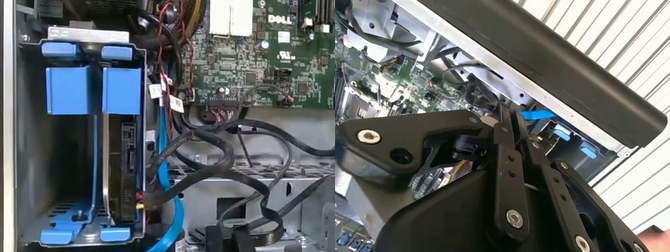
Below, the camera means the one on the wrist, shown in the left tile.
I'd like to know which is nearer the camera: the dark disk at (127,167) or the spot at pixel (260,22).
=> The dark disk at (127,167) is closer.
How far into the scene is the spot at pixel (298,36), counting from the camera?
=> Roughly 33.8 cm from the viewpoint.
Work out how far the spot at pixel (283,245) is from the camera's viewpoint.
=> It's 23.4 cm away.
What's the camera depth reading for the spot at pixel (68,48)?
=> About 18.6 cm.
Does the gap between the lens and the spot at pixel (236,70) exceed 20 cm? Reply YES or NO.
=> YES
